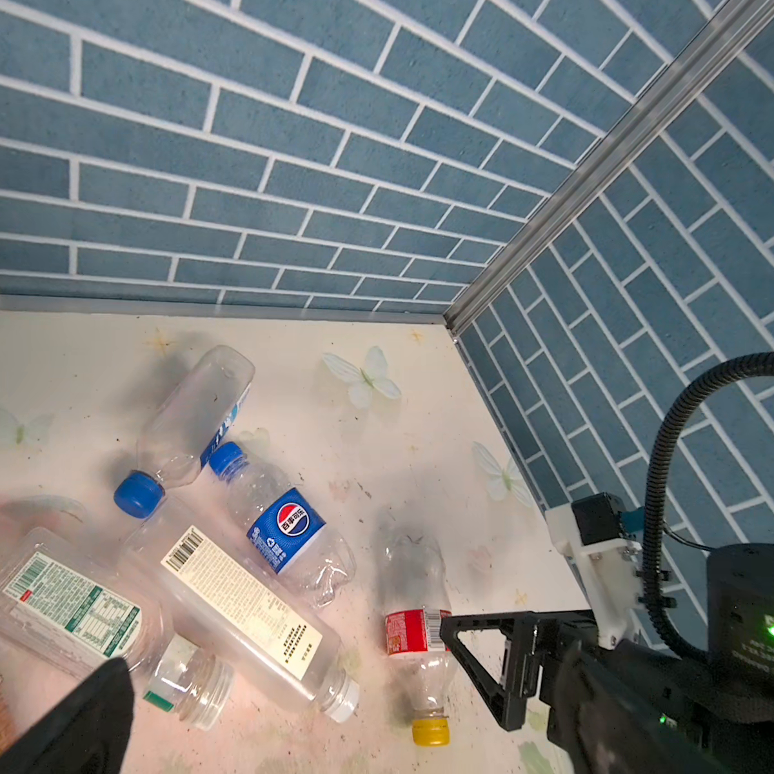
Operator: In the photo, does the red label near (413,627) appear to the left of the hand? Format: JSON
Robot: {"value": false}
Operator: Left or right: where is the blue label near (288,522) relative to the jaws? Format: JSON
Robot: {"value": "left"}
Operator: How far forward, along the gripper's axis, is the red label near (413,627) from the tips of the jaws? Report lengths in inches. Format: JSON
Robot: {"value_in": 7.9}
